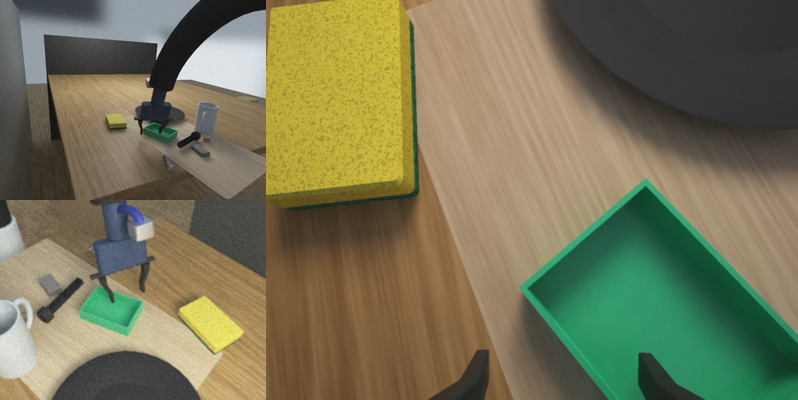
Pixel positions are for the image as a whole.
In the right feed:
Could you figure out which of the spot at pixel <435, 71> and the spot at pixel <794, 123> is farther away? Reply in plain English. The spot at pixel <435, 71>, by depth.
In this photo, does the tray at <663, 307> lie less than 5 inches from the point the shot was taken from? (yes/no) no
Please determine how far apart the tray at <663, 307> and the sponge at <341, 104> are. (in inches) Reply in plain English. About 6.9 inches, straight-line.
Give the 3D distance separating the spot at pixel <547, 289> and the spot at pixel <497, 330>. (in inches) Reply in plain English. Approximately 1.2 inches.
